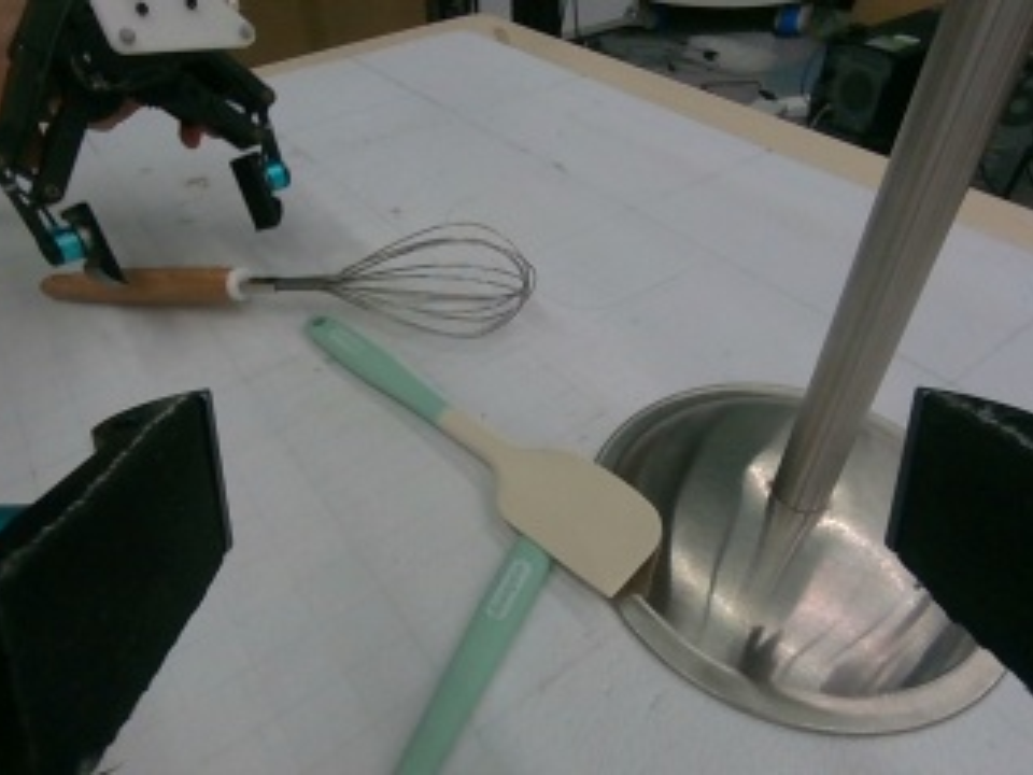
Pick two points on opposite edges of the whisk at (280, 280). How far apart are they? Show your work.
True size: about 26.9 cm
Edge pixels: (46, 280), (534, 280)
Size in pixels = 534 - 46 = 488 px
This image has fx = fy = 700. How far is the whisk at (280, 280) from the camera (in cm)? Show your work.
Distance from the camera = focal length * true size / size in pixels = 700 * 26.9 / 488 = 38.6 cm
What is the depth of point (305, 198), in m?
0.47
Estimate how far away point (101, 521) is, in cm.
6.2
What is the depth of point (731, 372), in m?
0.32
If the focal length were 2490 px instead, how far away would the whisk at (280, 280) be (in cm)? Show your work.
Distance from the camera = focal length * true size / size in pixels = 2490 * 26.9 / 488 = 137.3 cm
